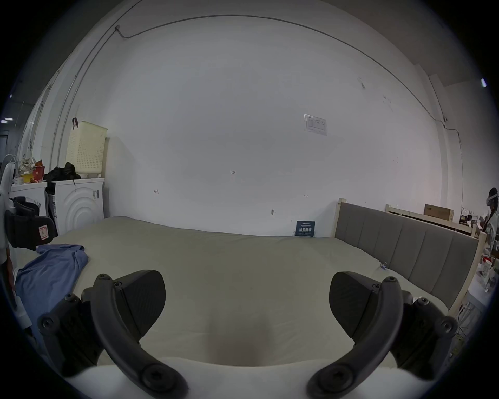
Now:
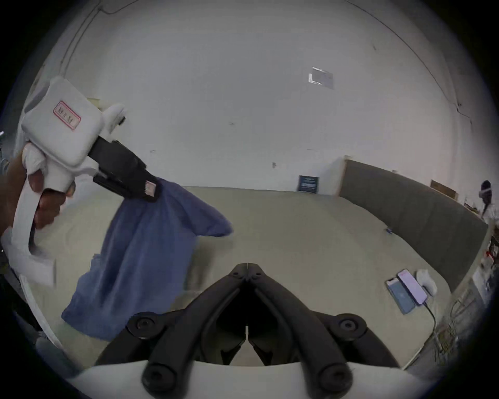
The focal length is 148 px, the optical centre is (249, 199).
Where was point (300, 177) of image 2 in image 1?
[298, 222]
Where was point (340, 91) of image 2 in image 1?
[333, 136]
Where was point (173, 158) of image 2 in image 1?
[176, 201]
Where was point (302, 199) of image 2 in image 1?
[298, 243]
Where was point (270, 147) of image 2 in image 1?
[269, 195]
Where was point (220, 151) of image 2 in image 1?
[222, 198]
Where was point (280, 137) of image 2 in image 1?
[278, 185]
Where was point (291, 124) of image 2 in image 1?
[288, 172]
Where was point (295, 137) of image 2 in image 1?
[292, 184]
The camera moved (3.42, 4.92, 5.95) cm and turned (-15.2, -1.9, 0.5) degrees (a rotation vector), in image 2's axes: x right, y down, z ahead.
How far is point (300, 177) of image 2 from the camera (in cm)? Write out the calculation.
Match in image 1: (298, 222)
Lens distortion: small
Corrected for the turn = (298, 222) rotated by (15.2, 1.9, -0.5) degrees = (303, 182)
Disparity in y = 182 - 177 = 5 px, too small to triangulate
Depth by eye ≈ 112.8 cm
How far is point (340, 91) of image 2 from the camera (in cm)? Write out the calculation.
Match in image 1: (333, 136)
Lens distortion: too large to triangulate
Depth by eye ≈ 86.3 cm
